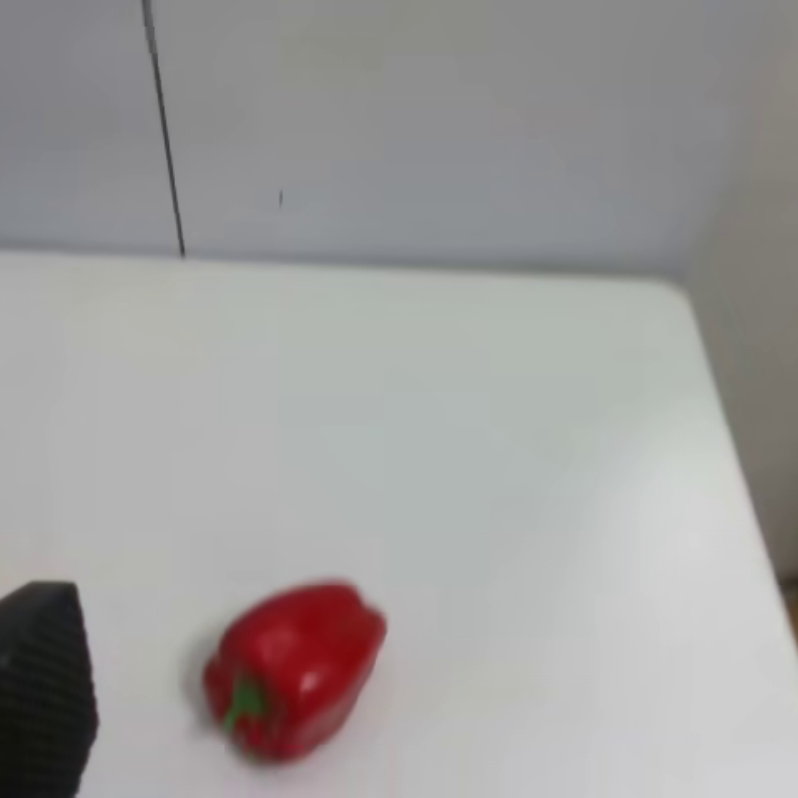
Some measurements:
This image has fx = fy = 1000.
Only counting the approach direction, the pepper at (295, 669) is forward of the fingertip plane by 30.3 cm.
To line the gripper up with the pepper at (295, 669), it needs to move 9.6 cm left.
